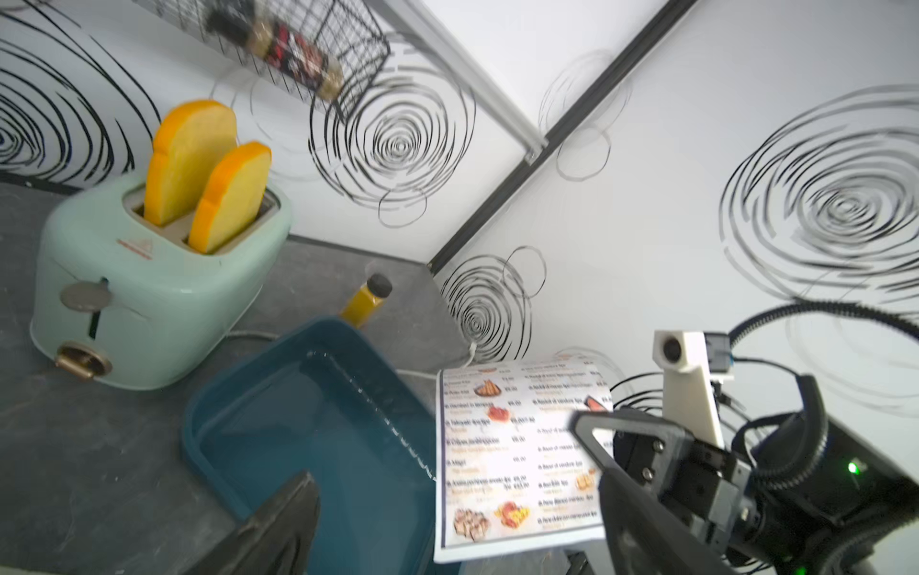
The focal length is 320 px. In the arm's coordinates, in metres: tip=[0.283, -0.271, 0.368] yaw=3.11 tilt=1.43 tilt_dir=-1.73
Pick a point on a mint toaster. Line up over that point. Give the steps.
Mint toaster: pixel (139, 302)
Where the gripper would land: below the image
Error right in the image: about -0.143 m
Error up in the image: about 0.152 m
Image right, in the arm's axes = (cos(yaw), sin(yaw)) = (cos(3.11), sin(3.11)) = (-1.000, 0.032)
Image up, in the arm's axes = (-sin(yaw), cos(yaw)) = (-0.032, -1.000)
Move = error right * image right + error up * image up = -0.143 * (-1.000, 0.032) + 0.152 * (-0.032, -1.000) = (0.138, -0.157) m
New position = tip + move = (0.283, -0.271) + (0.138, -0.157) = (0.421, -0.428) m
Length of the move = sqrt(0.138^2 + (-0.157)^2) = 0.209 m
Already lined up (within 0.02 m)? 0.209 >= 0.02, so no
